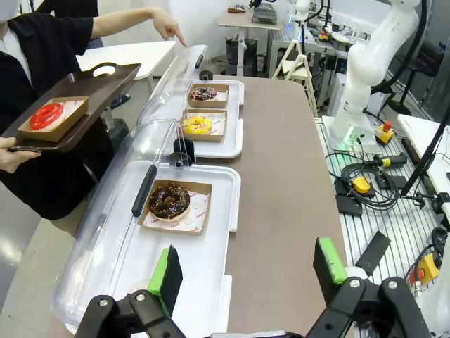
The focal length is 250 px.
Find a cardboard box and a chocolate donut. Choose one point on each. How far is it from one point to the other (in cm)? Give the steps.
Cardboard box: at (223, 88), depth ≈ 98.4 cm
Chocolate donut: at (169, 201), depth ≈ 55.7 cm
Difference across the image ≈ 42.4 cm
Depth difference = 98.4 - 55.7 = 42.7 cm
Total distance = √(difference across the image² + depth difference²) = √(42.4² + 42.7²) = 60.2 cm
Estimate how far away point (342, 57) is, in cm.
205.1
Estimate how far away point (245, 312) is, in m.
0.421
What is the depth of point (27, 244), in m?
1.332
